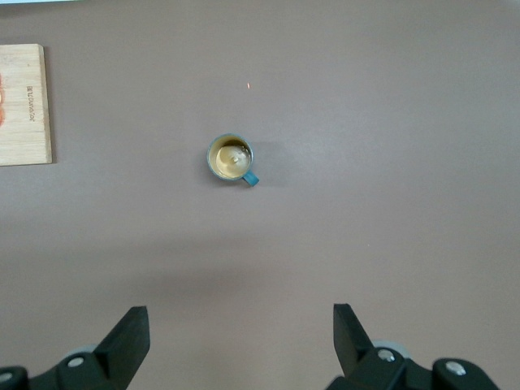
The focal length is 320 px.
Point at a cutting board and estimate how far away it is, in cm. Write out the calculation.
Location: (24, 107)
Endpoints: (25, 163), (26, 45)
Apparent size = sqrt((26 - 25)**2 + (163 - 45)**2) = 118 px
Actual size ~ 23.9 cm
Depth = focal length * actual size / apparent size = 320 * 23.9 / 118 = 64.8 cm
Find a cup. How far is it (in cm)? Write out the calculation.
Location: (230, 153)
Endpoints: (209, 166), (253, 157)
Apparent size = sqrt((253 - 209)**2 + (166 - 157)**2) = 45 px
Actual size ~ 9.1 cm
Depth = focal length * actual size / apparent size = 320 * 9.1 / 45 = 64.7 cm
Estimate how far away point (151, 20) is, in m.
0.64
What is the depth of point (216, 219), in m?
0.66
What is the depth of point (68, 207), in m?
0.66
